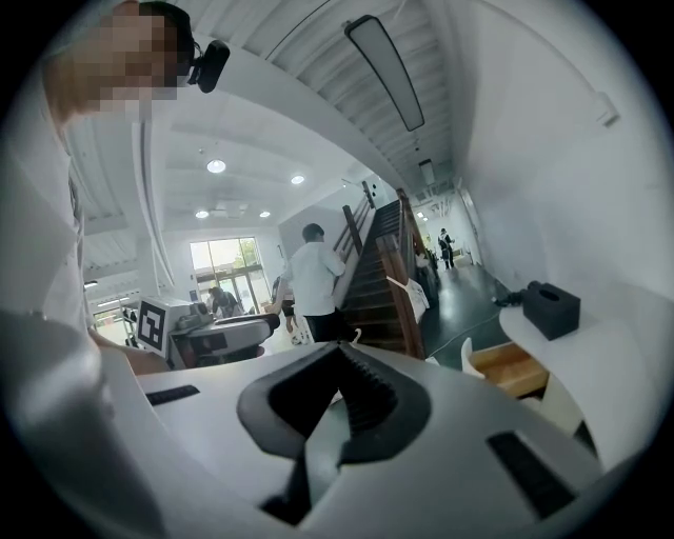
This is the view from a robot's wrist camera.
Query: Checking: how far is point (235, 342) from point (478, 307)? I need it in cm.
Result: approx. 272.7 centimetres
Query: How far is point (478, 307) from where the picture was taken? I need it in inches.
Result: approx. 70.7 inches
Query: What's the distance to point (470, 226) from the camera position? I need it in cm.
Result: approx. 325.9 centimetres
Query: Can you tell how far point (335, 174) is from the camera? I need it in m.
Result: approx. 6.018 metres
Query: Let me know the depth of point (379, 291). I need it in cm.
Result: approx. 241.4 centimetres
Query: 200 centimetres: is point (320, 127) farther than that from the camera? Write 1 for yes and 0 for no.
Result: 0
